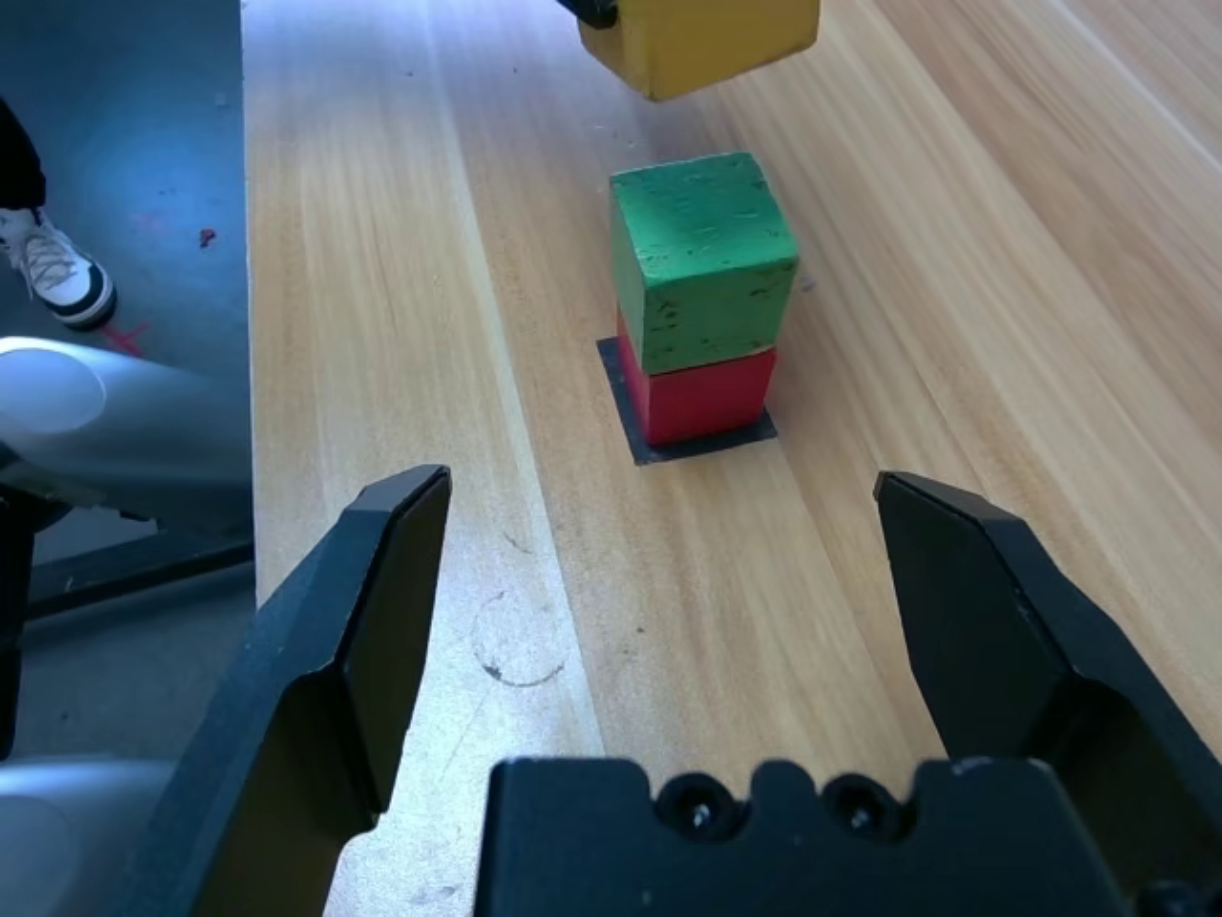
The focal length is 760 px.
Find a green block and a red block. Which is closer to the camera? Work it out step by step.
Green block: pixel (701, 243), depth ≈ 18.6 cm
Red block: pixel (711, 400), depth ≈ 23.2 cm
Comparison: 18.6 < 23.2
Closer: green block
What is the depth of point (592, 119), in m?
0.332
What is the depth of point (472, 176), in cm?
31.5
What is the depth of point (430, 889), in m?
0.186
